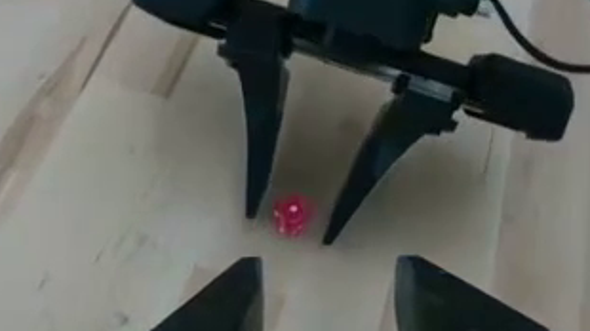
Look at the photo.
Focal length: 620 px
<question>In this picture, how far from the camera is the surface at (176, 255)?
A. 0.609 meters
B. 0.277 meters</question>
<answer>B.</answer>
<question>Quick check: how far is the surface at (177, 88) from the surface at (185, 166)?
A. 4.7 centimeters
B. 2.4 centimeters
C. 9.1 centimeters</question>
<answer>A.</answer>
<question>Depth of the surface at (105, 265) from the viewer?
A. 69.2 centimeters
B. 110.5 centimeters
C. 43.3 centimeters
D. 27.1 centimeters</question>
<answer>D.</answer>
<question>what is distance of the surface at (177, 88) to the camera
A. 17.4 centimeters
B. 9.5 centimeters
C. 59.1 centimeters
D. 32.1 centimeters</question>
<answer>D.</answer>
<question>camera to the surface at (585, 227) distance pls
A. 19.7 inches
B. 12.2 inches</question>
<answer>B.</answer>
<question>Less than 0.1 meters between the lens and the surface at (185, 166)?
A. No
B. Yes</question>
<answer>A.</answer>
